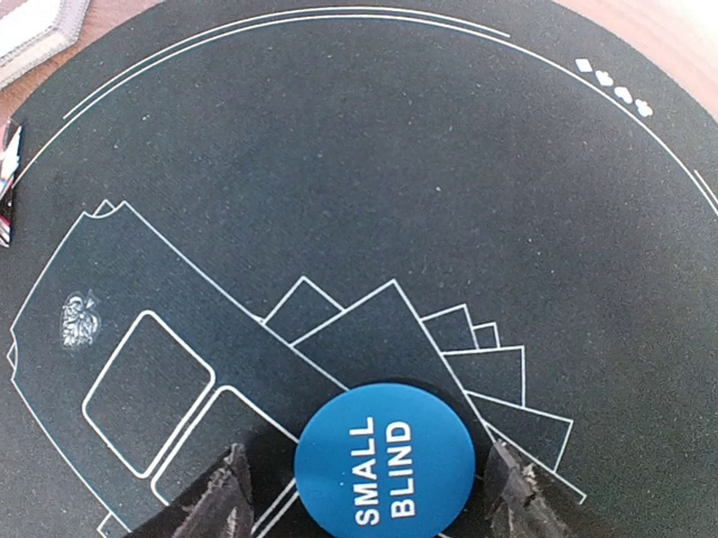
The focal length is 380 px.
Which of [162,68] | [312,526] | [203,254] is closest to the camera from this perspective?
[312,526]

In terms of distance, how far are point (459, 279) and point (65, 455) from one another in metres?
0.15

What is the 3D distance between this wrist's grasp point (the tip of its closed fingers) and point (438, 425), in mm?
22

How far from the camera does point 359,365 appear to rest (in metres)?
0.10

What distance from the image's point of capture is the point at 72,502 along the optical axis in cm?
8.8

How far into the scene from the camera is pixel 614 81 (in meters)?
0.13

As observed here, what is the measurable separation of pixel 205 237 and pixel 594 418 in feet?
0.44

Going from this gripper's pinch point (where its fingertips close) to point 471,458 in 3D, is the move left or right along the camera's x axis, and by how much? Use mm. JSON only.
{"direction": "right", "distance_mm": 27}

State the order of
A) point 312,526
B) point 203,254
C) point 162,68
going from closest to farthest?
point 312,526 < point 203,254 < point 162,68

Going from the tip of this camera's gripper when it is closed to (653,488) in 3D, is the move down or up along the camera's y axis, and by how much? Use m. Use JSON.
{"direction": "down", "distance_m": 0.020}

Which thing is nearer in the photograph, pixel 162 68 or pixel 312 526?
pixel 312 526

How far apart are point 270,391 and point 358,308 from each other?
34mm

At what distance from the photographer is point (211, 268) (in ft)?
0.36

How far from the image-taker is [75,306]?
106 millimetres

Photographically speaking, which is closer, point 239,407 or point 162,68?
point 239,407

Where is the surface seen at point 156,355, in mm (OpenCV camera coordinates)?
(-63, 27, 102)

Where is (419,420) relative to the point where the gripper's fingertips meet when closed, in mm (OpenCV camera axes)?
(13, -14, 2)

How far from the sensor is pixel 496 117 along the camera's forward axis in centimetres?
12.2

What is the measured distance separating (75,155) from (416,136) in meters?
0.14

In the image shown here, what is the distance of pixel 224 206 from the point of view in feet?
0.38

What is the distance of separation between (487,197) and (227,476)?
0.11 m

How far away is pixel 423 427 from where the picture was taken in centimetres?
9.3

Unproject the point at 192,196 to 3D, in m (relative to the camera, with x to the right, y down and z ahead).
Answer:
(-0.057, -0.023, 0.115)

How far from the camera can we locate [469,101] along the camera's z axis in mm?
124

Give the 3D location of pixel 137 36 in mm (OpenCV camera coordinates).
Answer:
(-112, -114, 141)

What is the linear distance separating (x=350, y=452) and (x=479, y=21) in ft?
0.56
